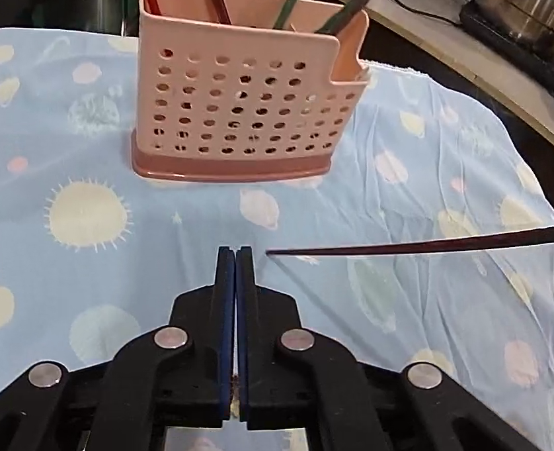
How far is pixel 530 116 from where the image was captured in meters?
0.592

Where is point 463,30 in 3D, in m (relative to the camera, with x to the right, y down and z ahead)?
(0.428, -0.409, 0.761)

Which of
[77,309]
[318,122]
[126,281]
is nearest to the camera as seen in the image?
[77,309]

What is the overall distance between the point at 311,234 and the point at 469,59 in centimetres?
54.4

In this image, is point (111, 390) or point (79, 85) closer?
point (111, 390)

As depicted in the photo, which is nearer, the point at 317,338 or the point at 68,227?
the point at 317,338

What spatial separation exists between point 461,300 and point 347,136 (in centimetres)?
20.9

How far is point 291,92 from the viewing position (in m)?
0.290

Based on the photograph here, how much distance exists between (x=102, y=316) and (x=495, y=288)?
1.107 feet

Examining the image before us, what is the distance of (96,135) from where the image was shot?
335 millimetres

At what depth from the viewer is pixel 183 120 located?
293 millimetres

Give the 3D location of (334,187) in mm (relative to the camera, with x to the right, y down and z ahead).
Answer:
(53, -34, 376)

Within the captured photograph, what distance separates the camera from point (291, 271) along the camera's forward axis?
1.022 feet

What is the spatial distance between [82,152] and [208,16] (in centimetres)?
15.7

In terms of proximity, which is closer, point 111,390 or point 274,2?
point 111,390

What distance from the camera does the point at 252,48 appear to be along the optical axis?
24.8 cm

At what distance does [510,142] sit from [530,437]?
38.9cm

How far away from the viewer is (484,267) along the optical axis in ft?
1.183

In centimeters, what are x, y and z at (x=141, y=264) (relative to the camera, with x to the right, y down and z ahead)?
(-9.5, 3.0, 27.7)

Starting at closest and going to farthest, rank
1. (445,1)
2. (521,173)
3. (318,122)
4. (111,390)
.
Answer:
(111,390) < (318,122) < (521,173) < (445,1)

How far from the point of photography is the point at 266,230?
32.6 centimetres

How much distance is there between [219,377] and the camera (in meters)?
0.075

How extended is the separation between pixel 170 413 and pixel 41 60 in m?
0.417
